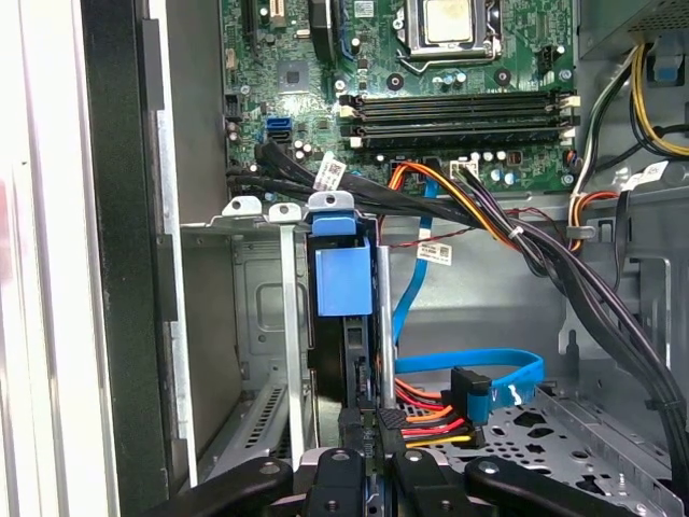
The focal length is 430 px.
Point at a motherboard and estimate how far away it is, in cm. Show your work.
Position in the image: (379, 83)
Opposite edges: (225, 96), (575, 96)
Apparent span = 575 - 225 = 350 px
True span: about 23.8 cm
Distance from the camera = focal length * true span / apparent span = 430 * 23.8 / 350 = 29.2 cm
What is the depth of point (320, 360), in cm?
17.2
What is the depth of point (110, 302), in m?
0.15
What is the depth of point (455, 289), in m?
0.32
